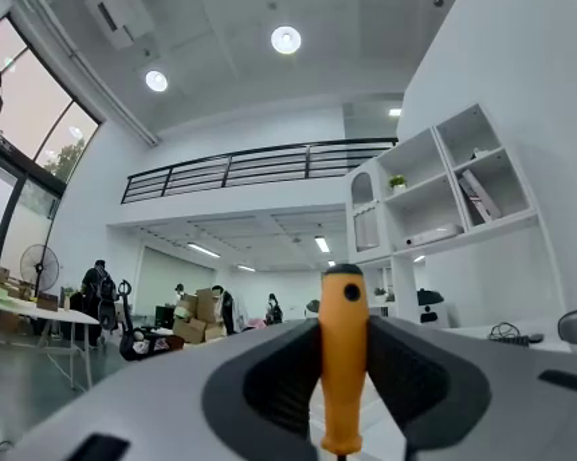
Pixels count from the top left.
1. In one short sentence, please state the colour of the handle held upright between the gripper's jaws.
The handle is orange with a black end.
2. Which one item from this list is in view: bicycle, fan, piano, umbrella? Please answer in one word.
Fan
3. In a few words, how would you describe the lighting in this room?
Bright, with ceiling lights on
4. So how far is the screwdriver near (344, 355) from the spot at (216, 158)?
About 4.38 meters
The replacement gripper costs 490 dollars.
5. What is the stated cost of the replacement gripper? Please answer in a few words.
490 dollars
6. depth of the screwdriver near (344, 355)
About 0.10 meters
